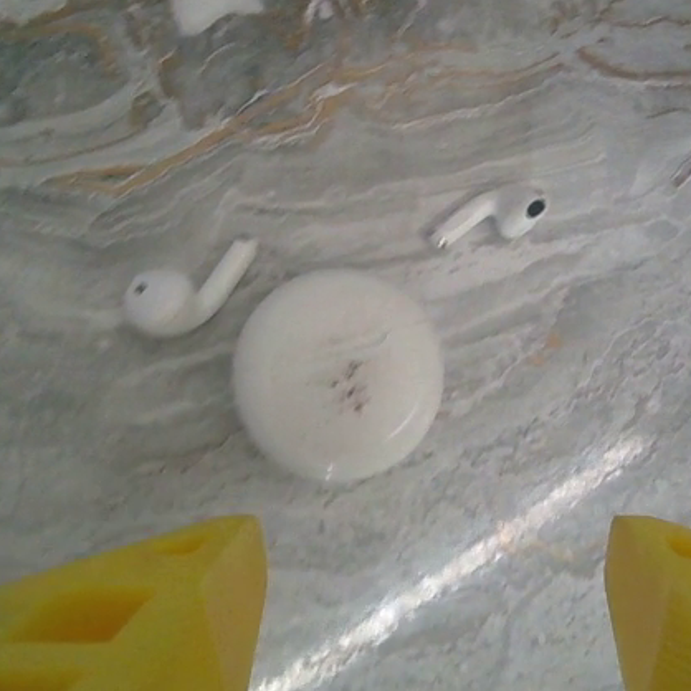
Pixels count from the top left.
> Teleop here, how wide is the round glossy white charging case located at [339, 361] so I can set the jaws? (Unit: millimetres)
Approximately 48 millimetres.
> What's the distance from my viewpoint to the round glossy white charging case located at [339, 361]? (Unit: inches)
Approximately 5.7 inches.
